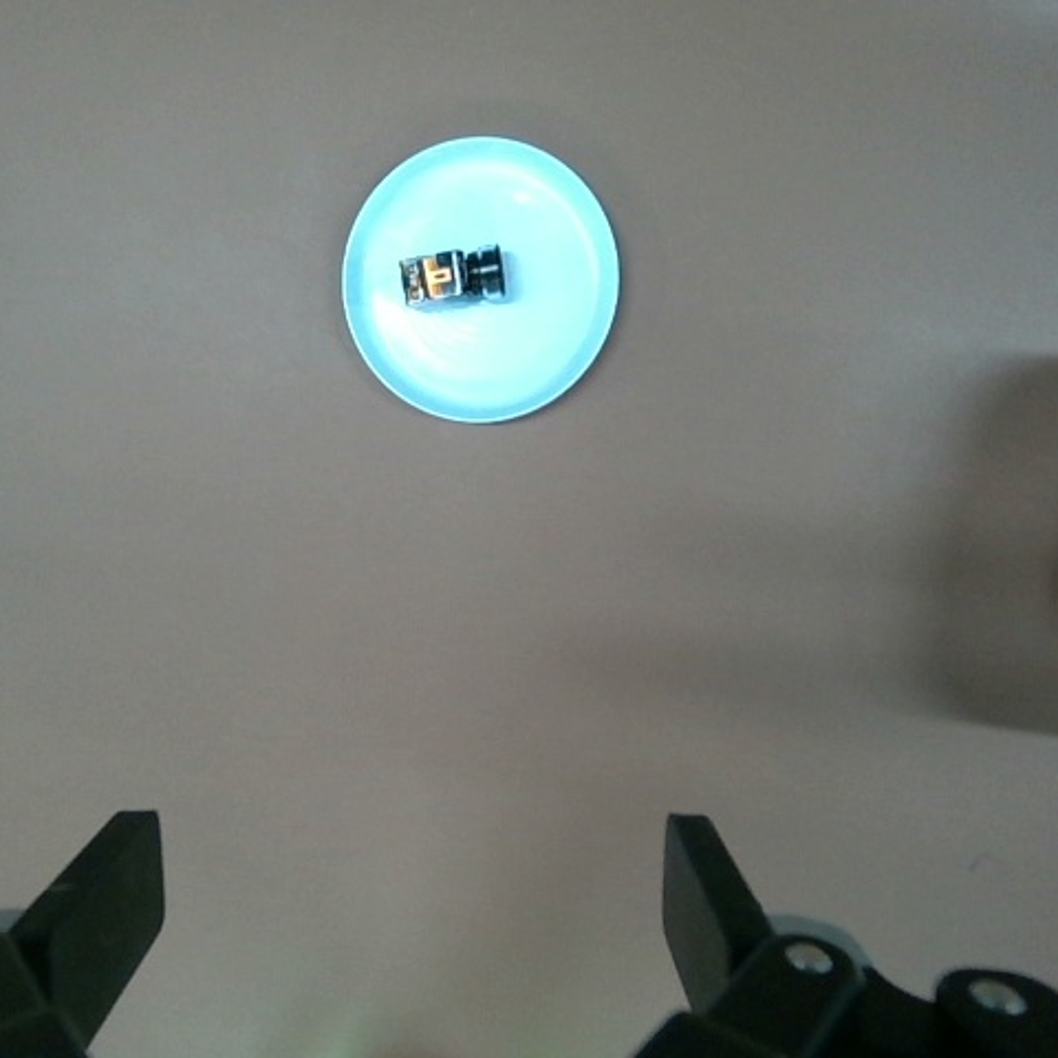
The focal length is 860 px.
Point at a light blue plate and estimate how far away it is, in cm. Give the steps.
Position in the image: (483, 362)
Opposite edges: (381, 379), (580, 179)
Span in the image = sqrt((580 - 381)^2 + (379 - 179)^2) = 282 px
Physical span: about 18.6 cm
Distance from the camera = focal length * physical span / span in the image = 860 * 18.6 / 282 = 56.7 cm
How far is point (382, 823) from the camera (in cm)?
65.7
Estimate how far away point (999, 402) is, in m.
0.57
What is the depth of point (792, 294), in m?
0.57
